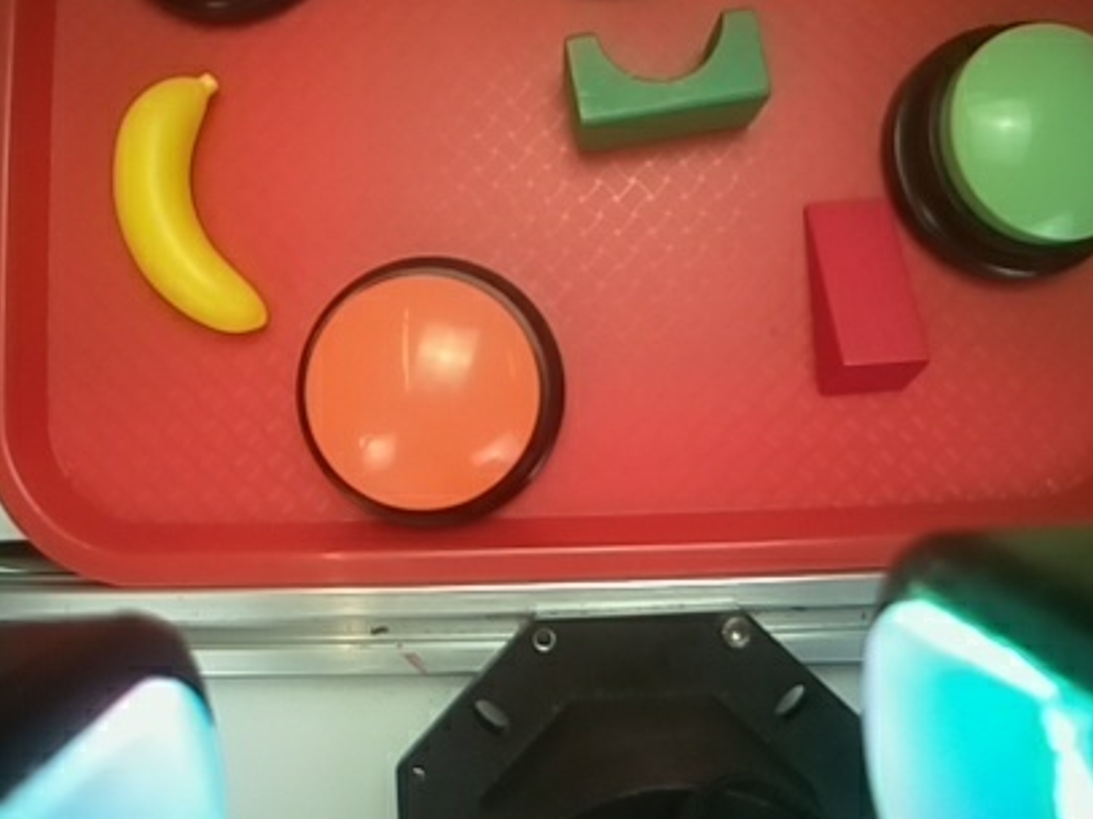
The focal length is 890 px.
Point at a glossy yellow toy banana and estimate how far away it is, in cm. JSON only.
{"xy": [178, 202], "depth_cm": 29.0}
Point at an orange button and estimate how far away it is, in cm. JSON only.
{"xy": [428, 385], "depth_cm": 26.4}
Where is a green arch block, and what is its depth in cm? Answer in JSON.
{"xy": [667, 95], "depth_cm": 28.6}
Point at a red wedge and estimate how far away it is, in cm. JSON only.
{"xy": [863, 296], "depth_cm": 29.0}
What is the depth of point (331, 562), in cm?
28.1
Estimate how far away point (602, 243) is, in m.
0.303
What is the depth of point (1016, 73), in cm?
27.6
